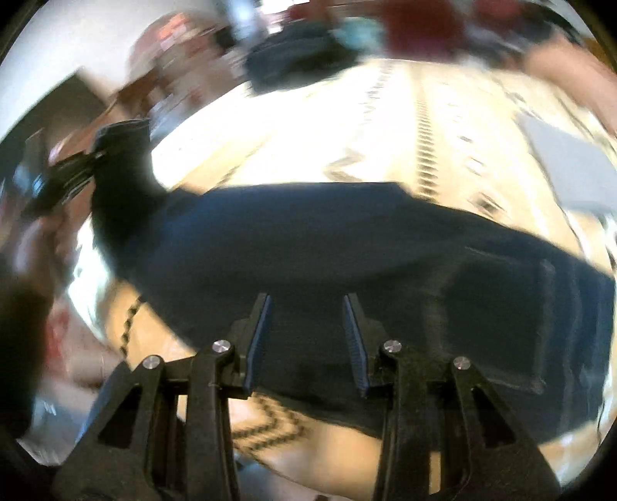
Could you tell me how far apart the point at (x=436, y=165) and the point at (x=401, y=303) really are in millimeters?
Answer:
217
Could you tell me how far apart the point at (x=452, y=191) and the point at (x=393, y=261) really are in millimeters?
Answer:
135
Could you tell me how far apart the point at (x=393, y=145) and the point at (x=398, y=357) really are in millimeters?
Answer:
343
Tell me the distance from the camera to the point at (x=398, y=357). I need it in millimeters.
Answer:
72
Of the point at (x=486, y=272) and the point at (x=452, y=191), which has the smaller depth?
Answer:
point at (x=486, y=272)
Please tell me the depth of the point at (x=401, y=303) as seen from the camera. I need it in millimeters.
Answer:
185
